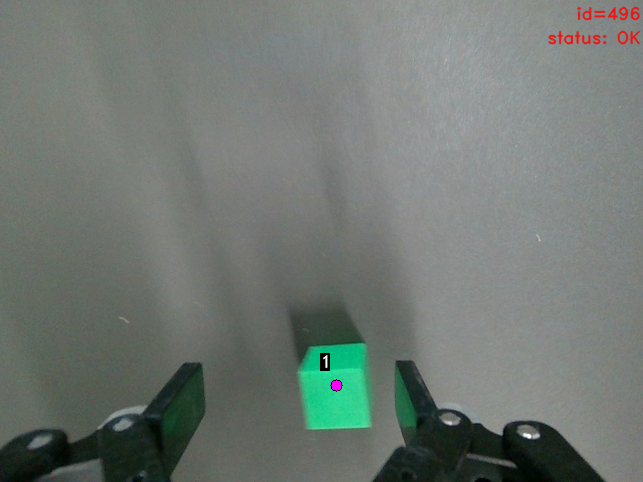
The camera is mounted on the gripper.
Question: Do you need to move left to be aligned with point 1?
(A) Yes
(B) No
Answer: (B) No

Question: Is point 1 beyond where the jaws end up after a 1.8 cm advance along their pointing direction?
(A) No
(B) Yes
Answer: (B) Yes

